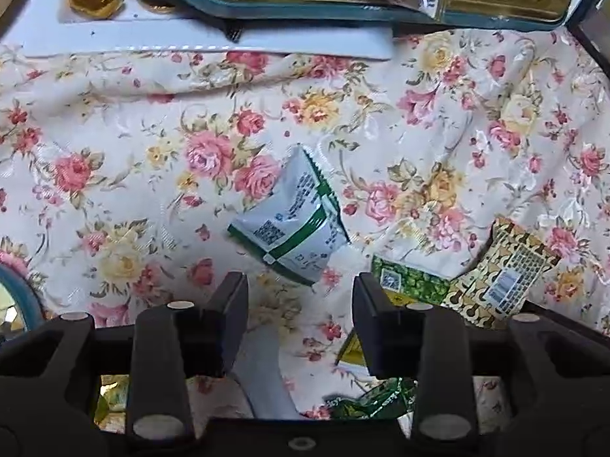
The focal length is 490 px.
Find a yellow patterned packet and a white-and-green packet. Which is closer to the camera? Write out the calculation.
Yellow patterned packet: pixel (505, 283), depth ≈ 29.2 cm
White-and-green packet: pixel (292, 224), depth ≈ 24.1 cm
Depths: 24.1 < 29.2
Closer to the camera: white-and-green packet
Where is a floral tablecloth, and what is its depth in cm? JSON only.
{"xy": [103, 149], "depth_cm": 25.7}
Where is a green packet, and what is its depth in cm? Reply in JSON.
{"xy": [407, 283], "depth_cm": 27.1}
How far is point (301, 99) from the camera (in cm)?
28.9
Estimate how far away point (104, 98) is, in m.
0.249
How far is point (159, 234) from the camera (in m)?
0.257
